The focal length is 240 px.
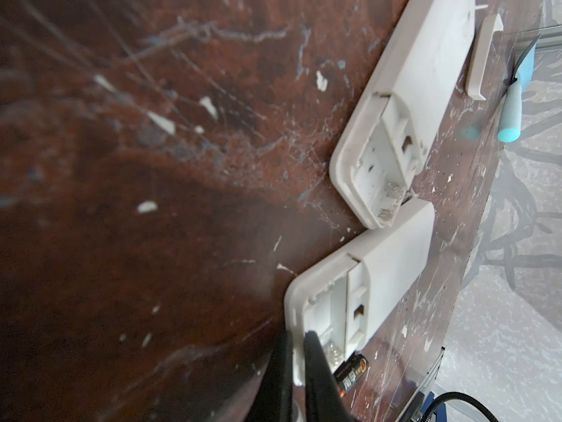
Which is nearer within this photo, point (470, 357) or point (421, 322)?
point (421, 322)

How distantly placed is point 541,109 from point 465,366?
592 millimetres

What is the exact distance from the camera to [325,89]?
3.24 inches

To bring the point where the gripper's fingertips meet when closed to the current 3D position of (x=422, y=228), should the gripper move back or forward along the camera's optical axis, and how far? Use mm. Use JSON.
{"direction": "forward", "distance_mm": 55}

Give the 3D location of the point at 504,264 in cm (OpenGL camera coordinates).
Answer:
(52.2, -11.6, -51.0)

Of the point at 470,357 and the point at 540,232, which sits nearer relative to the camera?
the point at 540,232

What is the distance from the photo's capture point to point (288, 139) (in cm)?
7.7

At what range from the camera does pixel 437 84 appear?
10.5 centimetres

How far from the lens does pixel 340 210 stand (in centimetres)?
10.6

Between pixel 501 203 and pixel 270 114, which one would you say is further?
pixel 501 203

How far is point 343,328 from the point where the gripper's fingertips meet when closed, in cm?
2.6

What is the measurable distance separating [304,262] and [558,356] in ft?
2.302

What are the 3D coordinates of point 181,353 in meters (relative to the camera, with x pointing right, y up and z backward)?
(-0.028, -0.038, -0.069)

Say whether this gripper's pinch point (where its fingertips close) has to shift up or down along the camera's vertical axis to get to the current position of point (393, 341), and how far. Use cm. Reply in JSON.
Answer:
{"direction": "down", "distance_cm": 6.9}

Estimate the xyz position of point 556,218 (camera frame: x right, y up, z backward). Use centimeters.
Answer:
(59.3, -1.4, -46.1)

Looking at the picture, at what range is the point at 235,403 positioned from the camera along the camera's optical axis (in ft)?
0.292

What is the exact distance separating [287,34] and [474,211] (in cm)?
48.8

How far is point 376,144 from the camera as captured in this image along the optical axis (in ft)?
0.319

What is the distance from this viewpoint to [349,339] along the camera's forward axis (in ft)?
0.367

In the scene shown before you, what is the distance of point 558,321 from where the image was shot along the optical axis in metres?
0.444

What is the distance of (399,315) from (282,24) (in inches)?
9.17

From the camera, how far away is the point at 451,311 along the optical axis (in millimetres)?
494

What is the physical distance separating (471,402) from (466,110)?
449 mm

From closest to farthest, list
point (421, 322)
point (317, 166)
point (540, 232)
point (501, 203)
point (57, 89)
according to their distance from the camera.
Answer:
point (57, 89) < point (317, 166) < point (421, 322) < point (540, 232) < point (501, 203)

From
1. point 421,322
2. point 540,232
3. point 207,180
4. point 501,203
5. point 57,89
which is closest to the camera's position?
point 57,89

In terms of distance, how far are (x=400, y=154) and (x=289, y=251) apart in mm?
64

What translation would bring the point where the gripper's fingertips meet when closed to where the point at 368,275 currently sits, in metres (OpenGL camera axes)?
(0.034, 0.023, -0.011)
